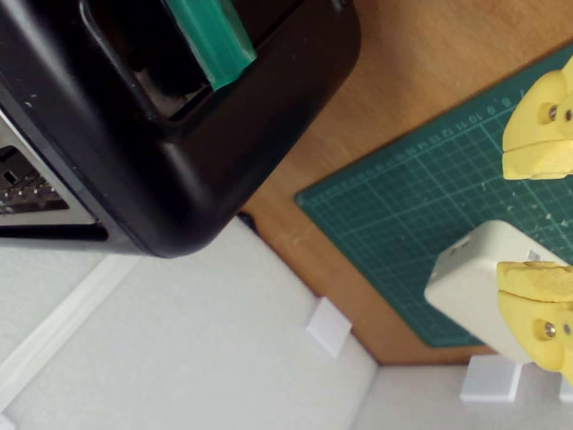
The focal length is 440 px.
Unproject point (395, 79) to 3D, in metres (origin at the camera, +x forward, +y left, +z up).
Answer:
(0.432, -0.104, 0.129)

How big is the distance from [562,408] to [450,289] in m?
0.198

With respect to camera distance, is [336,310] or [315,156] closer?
[315,156]

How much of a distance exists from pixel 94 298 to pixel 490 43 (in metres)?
0.494

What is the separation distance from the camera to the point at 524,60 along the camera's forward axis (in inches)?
14.52

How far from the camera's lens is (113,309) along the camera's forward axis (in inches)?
21.41

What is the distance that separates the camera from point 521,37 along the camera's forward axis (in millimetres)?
359

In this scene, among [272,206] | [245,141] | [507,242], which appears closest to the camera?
[245,141]

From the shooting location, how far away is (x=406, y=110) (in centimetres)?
44.7

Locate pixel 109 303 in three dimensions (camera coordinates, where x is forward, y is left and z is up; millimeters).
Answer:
(542, 223, -111)

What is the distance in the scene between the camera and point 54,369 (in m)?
0.488

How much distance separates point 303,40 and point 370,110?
17.0 cm

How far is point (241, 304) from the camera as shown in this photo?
2.141 feet

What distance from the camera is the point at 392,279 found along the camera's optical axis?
61.9 cm

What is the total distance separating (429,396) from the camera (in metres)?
0.657

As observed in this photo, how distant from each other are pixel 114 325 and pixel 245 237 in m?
0.236

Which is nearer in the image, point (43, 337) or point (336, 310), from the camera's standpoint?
point (43, 337)

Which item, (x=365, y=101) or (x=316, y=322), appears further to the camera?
(x=316, y=322)

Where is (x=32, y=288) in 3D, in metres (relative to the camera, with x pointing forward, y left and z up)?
(0.495, 0.293, -0.085)

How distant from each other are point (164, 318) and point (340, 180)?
29.4cm

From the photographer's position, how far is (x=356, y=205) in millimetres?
562

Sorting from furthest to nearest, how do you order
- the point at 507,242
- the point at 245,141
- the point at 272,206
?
the point at 272,206 > the point at 507,242 > the point at 245,141

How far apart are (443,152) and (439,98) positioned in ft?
0.190
